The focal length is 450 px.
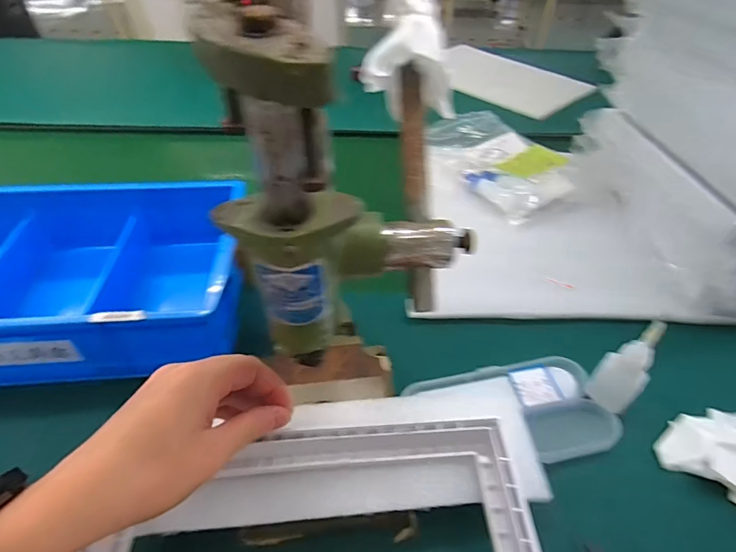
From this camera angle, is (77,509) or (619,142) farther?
(619,142)

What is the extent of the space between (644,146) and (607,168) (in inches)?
2.29

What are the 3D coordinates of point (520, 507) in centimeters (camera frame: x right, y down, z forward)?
(9.9, 14.9, 28.6)

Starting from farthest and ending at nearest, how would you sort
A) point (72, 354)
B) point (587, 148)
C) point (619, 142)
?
1. point (587, 148)
2. point (619, 142)
3. point (72, 354)

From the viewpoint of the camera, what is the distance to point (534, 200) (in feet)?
1.848

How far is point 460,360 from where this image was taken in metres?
0.449

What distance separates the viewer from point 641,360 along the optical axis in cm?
35.4

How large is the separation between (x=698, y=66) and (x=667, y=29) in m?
0.073

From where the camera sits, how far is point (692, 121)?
450 mm

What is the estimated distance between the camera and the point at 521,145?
0.685 metres

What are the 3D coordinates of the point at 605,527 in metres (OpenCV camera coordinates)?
(0.181, 0.191, 0.336)

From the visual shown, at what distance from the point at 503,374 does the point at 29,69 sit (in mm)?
1161

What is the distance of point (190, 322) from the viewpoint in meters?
0.380

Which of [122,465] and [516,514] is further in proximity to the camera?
[516,514]

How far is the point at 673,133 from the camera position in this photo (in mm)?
478

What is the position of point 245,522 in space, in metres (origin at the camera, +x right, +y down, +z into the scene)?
(-0.085, 0.173, 0.321)

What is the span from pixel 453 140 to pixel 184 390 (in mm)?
594

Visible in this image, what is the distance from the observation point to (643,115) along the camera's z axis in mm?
523

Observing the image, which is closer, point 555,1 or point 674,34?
point 674,34

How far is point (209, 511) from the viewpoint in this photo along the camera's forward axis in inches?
12.56

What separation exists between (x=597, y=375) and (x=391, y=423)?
0.197m

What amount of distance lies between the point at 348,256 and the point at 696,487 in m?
0.356

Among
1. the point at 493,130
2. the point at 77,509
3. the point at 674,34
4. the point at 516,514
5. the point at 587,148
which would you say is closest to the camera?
the point at 77,509
